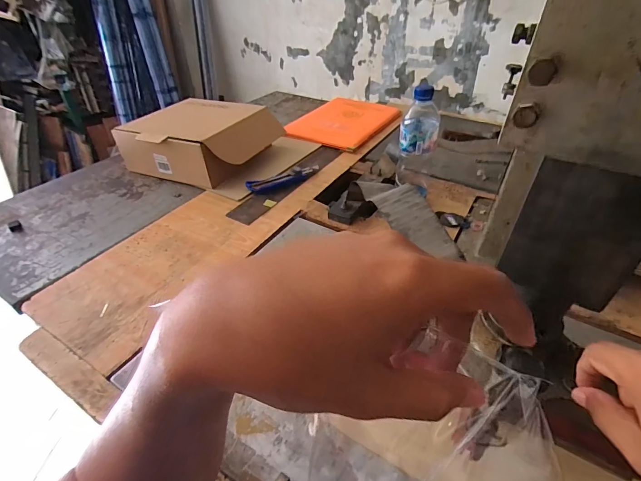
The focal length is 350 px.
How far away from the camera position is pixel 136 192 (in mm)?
782

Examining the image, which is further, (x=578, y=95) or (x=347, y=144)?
(x=347, y=144)

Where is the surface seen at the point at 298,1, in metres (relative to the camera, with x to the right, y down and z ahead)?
(-0.110, -1.197, 1.748)

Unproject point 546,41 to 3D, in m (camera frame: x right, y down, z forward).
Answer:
(0.108, -0.095, 0.166)

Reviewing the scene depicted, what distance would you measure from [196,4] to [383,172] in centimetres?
196.0

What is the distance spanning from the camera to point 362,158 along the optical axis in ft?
2.938

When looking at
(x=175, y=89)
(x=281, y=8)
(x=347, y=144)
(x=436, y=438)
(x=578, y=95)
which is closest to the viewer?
(x=578, y=95)

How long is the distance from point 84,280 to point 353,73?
1610 mm

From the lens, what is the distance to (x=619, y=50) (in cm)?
15.6

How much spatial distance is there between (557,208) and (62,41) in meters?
2.548

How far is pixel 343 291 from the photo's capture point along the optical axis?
0.432 ft

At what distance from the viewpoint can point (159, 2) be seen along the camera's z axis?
1926mm

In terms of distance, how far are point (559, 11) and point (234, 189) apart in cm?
67.1

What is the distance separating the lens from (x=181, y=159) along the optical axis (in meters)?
0.766

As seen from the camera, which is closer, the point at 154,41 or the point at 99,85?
the point at 154,41

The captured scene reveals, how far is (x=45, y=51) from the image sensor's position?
1.889m

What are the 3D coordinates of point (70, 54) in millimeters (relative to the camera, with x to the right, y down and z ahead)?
(-1414, -1055, 1975)

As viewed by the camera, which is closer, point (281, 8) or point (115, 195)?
point (115, 195)

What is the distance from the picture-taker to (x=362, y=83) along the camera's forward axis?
1760 millimetres

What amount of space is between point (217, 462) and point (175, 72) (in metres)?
2.255

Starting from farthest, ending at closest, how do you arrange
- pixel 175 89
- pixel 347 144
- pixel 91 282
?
pixel 175 89 → pixel 347 144 → pixel 91 282

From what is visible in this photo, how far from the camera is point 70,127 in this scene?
2.301 metres

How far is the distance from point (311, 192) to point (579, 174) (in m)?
0.591
